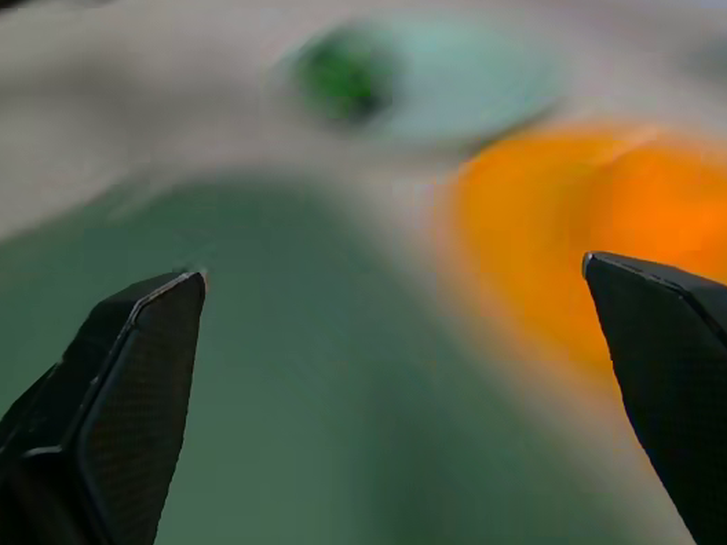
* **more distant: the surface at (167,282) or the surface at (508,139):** the surface at (508,139)
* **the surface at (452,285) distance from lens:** 10 inches
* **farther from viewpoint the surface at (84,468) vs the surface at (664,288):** the surface at (664,288)
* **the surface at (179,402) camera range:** 3 inches
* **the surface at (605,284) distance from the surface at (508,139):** 11 inches
